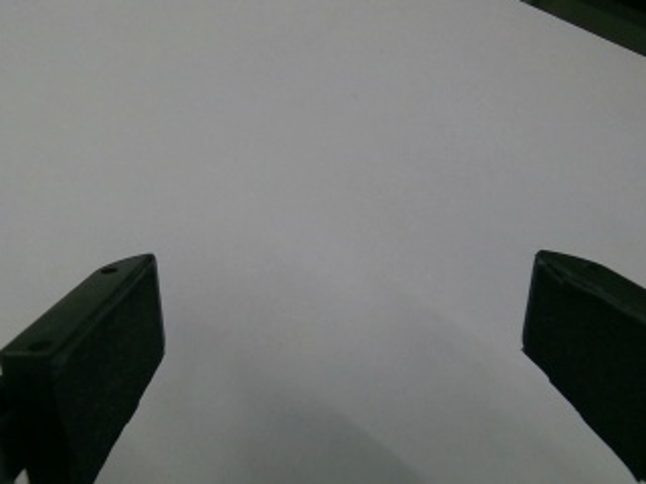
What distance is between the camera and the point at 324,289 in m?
0.156

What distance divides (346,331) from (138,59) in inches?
6.85

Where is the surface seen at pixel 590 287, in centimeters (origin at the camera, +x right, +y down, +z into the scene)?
(4.8, 0.8, 8.1)

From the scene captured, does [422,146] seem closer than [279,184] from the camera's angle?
No

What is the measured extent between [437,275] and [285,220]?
62mm

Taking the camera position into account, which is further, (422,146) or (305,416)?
(422,146)

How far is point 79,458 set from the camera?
0.200 feet

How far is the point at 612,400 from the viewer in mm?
76

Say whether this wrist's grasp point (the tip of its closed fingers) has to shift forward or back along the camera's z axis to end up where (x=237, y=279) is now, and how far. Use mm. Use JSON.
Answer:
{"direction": "forward", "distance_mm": 38}

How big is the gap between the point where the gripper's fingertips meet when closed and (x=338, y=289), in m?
0.046

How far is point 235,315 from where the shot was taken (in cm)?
14.2

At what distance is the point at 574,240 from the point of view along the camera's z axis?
7.96 inches

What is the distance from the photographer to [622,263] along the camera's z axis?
19.9 cm

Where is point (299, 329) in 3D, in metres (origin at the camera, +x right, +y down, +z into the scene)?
(-0.008, 0.029, 0.144)

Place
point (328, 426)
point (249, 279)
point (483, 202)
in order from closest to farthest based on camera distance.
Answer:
point (328, 426) → point (249, 279) → point (483, 202)

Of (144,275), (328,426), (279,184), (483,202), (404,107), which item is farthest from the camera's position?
(404,107)

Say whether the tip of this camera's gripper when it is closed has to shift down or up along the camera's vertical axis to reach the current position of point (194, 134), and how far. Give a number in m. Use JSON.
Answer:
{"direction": "up", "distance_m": 0.054}

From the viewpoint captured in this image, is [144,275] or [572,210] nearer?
[144,275]

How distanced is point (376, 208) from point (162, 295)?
3.68 inches

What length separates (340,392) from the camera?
0.134 m

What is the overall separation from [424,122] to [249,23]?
0.406 feet

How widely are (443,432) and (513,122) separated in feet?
0.628

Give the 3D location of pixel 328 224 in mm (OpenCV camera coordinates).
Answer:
(2, -7, 176)

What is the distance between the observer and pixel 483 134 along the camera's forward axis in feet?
0.793

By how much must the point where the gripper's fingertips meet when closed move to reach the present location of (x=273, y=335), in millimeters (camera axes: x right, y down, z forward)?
(-20, 24, 28)

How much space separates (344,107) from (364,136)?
2.3cm

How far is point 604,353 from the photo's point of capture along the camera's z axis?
0.078m
